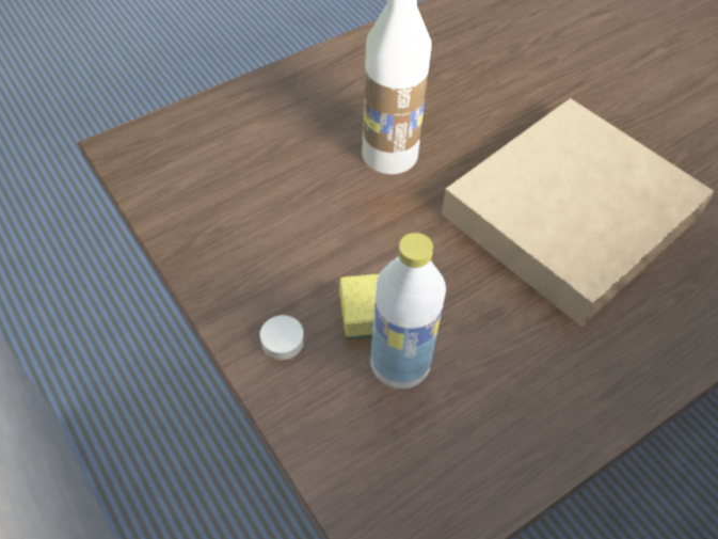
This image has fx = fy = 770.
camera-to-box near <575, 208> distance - 93.1 cm
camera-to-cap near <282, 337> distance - 85.8 cm
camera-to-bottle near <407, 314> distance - 72.1 cm
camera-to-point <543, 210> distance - 92.8 cm
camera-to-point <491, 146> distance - 105.9 cm
